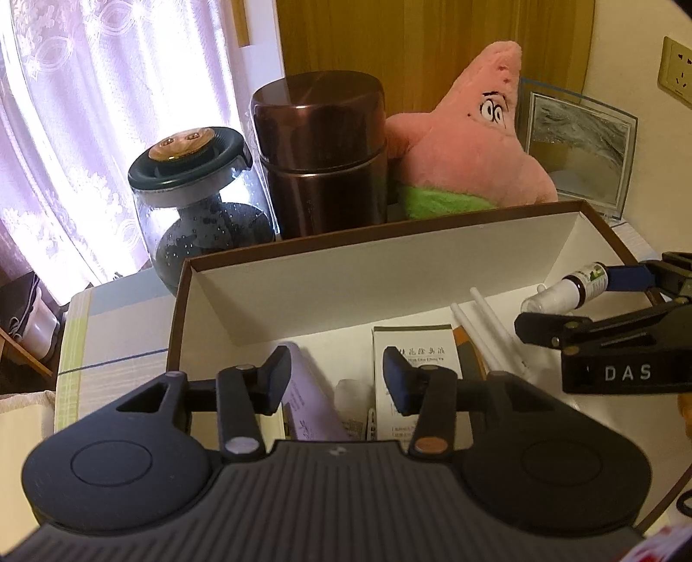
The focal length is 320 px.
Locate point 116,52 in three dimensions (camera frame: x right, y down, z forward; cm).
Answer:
(-73.5, -74.0, 67.8)

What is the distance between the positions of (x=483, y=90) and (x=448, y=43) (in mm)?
69

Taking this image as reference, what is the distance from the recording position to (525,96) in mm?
335

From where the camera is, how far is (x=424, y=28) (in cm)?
26.1

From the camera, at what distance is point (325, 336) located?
0.291m

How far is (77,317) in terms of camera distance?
0.315 m

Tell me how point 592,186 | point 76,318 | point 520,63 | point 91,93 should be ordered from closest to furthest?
point 520,63 → point 76,318 → point 592,186 → point 91,93

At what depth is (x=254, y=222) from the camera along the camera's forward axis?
0.860 ft

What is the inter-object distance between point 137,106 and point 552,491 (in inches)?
50.11

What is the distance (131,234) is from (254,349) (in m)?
1.238

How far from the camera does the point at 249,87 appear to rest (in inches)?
37.28

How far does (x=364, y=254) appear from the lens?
22.7 centimetres

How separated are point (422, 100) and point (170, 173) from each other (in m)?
0.279

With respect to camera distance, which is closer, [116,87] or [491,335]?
[491,335]

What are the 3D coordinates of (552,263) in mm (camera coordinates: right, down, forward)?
(225, -12, 284)

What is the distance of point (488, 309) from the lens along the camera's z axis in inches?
10.84

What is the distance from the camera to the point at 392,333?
0.744ft

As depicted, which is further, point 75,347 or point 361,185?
point 75,347

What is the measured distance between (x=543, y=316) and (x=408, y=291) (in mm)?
131

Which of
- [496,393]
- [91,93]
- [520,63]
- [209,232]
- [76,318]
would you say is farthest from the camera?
[91,93]

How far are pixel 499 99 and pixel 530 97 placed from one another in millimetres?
111

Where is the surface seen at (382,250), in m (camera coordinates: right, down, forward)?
(0.032, -0.018, 0.227)

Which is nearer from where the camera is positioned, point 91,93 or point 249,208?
point 249,208
